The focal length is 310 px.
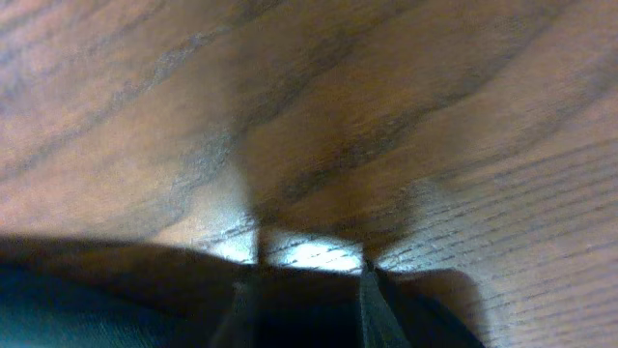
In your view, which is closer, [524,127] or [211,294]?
[524,127]

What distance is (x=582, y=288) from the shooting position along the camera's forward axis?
0.09m

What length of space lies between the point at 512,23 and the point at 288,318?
106 mm

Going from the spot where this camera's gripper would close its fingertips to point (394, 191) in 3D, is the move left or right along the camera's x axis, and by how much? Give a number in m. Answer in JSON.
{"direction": "right", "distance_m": 0.025}

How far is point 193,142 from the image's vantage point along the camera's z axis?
9.1 cm

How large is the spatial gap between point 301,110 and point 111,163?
0.06 m

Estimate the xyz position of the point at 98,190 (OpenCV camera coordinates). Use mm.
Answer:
(-67, 6, 101)

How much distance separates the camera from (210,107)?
87mm

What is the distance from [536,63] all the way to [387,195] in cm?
4.8

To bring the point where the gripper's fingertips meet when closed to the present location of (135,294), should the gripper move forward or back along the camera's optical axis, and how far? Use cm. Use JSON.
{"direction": "forward", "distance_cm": 1.7}

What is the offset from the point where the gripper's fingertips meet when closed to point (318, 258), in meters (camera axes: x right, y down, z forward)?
(0.004, -0.008, 0.004)

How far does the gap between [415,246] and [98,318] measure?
0.10m

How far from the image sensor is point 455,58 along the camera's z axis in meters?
0.08

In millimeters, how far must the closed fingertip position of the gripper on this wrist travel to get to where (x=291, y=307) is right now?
16

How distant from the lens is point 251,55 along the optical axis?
0.268 feet

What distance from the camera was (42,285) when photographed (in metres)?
0.11

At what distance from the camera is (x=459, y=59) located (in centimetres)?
7.6

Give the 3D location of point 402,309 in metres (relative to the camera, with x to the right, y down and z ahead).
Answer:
(0.020, 0.028, 0.065)

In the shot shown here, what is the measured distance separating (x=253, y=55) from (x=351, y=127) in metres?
0.03

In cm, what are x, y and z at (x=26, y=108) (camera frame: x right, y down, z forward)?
(-8.5, -1.9, 9.4)

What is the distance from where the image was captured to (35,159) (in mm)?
99

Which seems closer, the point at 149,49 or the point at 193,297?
the point at 149,49

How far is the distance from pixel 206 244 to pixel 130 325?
1.37 inches

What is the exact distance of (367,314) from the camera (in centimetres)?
8.5

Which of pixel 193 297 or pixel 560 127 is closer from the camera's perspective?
pixel 560 127
